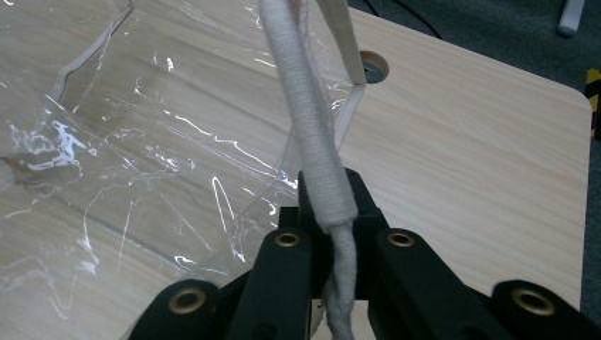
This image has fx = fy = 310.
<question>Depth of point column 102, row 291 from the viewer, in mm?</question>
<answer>Looks like 245 millimetres.</answer>
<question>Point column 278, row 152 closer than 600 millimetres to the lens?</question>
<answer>Yes</answer>
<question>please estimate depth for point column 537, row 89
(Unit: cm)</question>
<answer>Looks like 35 centimetres.</answer>
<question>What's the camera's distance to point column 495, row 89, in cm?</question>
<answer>The camera is 35 centimetres from point column 495, row 89.</answer>
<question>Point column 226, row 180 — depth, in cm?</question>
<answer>The depth is 29 centimetres.</answer>
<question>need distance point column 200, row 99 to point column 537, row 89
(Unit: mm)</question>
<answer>I get 382 millimetres.</answer>
